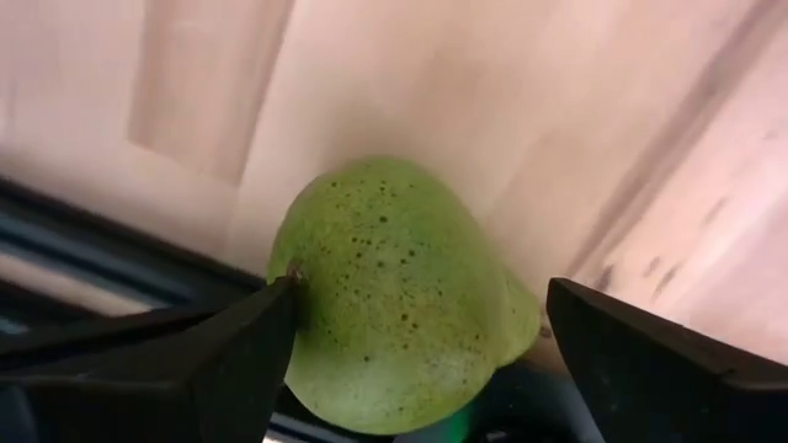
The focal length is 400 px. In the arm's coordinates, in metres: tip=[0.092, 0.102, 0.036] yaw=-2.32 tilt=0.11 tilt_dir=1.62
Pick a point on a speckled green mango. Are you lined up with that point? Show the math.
Speckled green mango: at (394, 295)
Going straight down, the gripper lands at: (428, 290)
Gap right in the image ~ -0.009 m
Gap up in the image ~ 0.007 m
Image right, in the arm's axes = (cos(yaw), sin(yaw)) = (cos(-2.32), sin(-2.32)) = (-0.681, -0.732)
Image up, in the arm's axes = (-sin(yaw), cos(yaw)) = (0.732, -0.681)
Move = gap right * image right + gap up * image up = -0.009 * (-0.681, -0.732) + 0.007 * (0.732, -0.681) = (0.011, 0.002) m
Goal = tip + move = (0.092, 0.102) + (0.011, 0.002) = (0.103, 0.104) m
Length of the move = sqrt(0.011**2 + 0.002**2) = 0.011 m
Lined up (within 0.02 m)? 0.011 < 0.02, so yes
